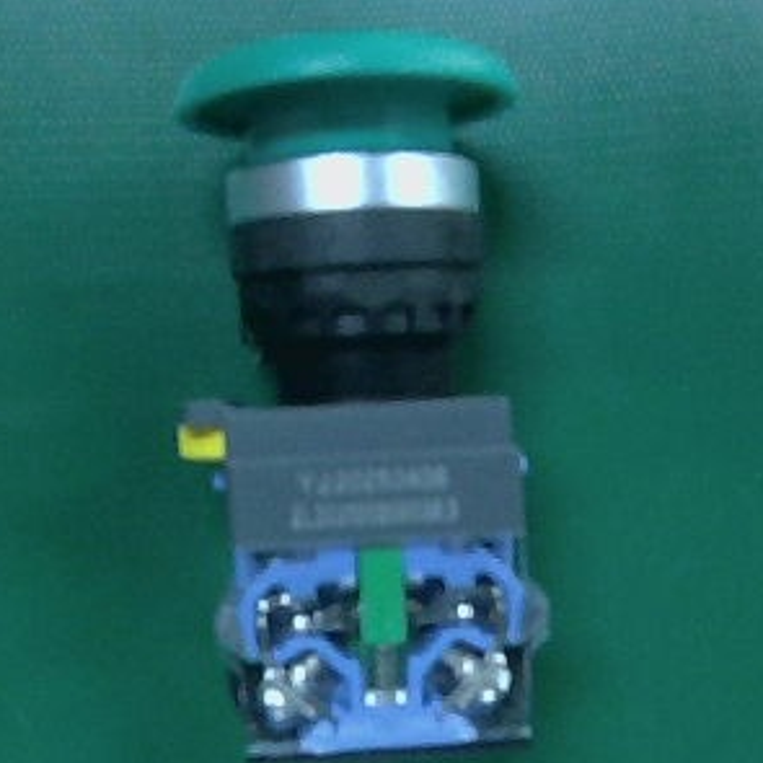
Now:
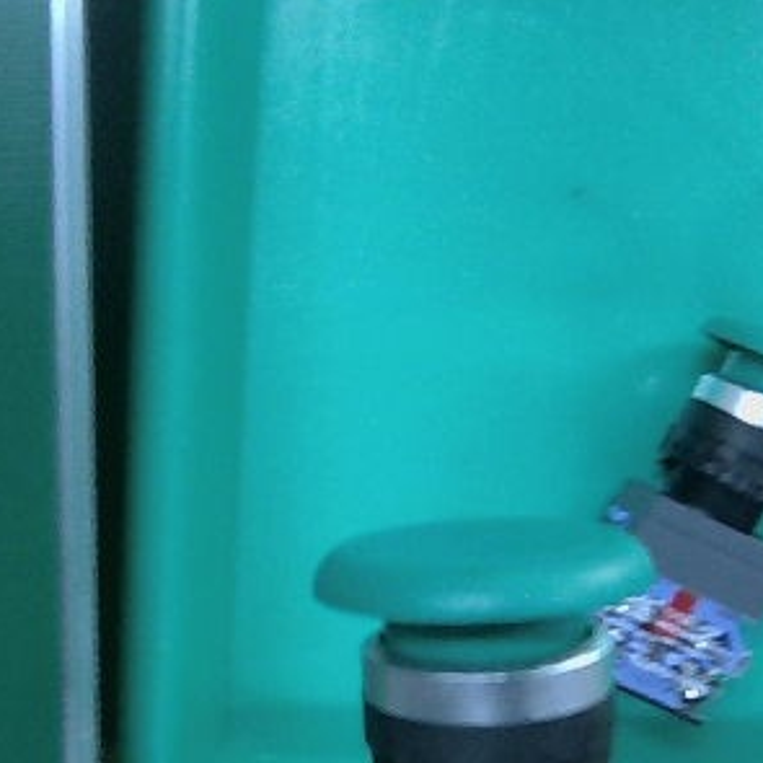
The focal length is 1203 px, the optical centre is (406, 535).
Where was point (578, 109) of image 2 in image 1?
out of view
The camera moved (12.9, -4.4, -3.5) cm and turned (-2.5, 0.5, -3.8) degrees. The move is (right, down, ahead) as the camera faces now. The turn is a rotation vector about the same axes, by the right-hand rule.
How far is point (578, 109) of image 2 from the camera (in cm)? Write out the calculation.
Same point in image 1: out of view, so can't triangulate
Estimated depth ≈ 25.4 cm
